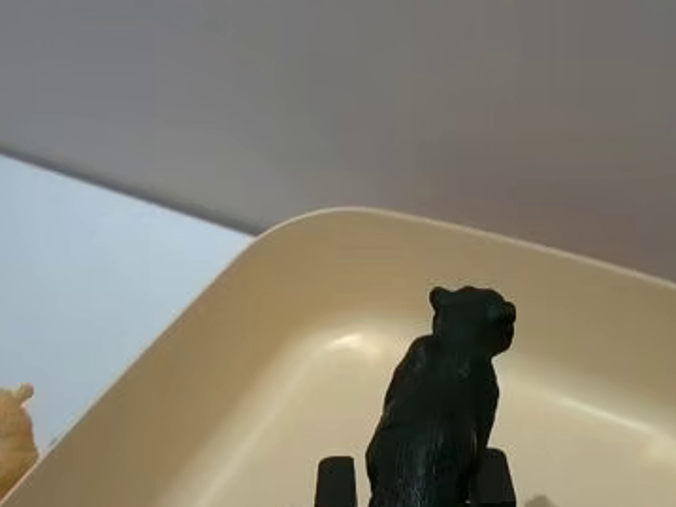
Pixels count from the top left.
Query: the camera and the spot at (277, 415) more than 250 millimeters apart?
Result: Yes.
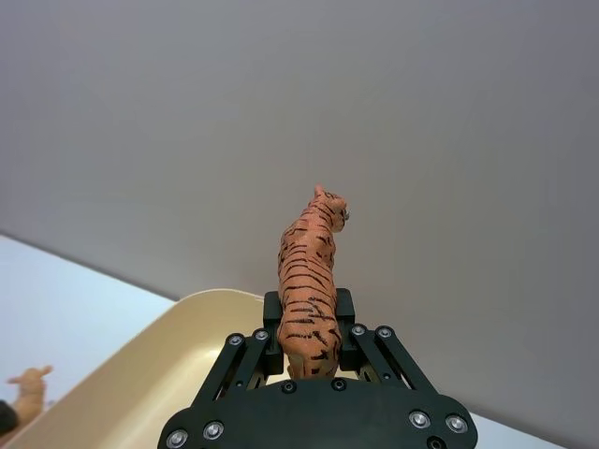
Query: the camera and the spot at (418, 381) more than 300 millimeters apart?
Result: No.
